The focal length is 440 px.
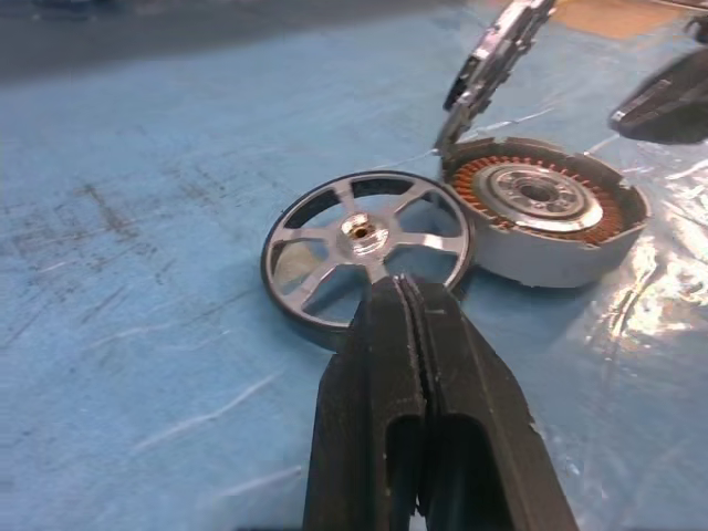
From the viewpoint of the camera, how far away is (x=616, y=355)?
6.52 inches

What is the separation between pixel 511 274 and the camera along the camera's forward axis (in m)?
0.18

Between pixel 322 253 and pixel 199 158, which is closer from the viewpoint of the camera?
pixel 322 253

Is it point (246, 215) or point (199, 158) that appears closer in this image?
point (246, 215)

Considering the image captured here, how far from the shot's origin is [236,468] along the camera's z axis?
0.12 m

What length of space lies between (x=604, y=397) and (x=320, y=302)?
109 millimetres

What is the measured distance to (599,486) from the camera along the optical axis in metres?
0.13

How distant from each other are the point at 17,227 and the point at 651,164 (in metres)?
0.38

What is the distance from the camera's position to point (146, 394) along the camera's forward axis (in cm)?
14.1

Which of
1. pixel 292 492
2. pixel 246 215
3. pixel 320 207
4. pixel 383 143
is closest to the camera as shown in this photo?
pixel 292 492

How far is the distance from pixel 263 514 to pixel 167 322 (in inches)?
3.21

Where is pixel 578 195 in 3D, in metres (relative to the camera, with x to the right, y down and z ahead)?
(0.103, -0.033, 0.199)

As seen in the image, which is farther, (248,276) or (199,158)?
(199,158)

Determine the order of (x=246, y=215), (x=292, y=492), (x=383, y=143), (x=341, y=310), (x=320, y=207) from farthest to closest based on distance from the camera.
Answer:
1. (x=383, y=143)
2. (x=246, y=215)
3. (x=320, y=207)
4. (x=341, y=310)
5. (x=292, y=492)

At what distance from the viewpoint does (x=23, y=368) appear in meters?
0.15

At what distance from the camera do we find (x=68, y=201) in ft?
0.73

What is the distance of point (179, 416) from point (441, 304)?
0.10 m

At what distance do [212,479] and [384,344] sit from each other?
0.08 metres

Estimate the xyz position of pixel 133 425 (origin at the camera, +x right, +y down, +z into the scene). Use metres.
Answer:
(-0.068, 0.049, 0.133)

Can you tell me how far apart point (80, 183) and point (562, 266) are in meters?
0.24

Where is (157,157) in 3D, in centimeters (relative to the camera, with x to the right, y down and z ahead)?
(-11.7, -6.6, 25.7)

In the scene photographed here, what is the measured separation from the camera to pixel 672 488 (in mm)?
128

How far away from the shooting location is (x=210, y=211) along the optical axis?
0.717ft
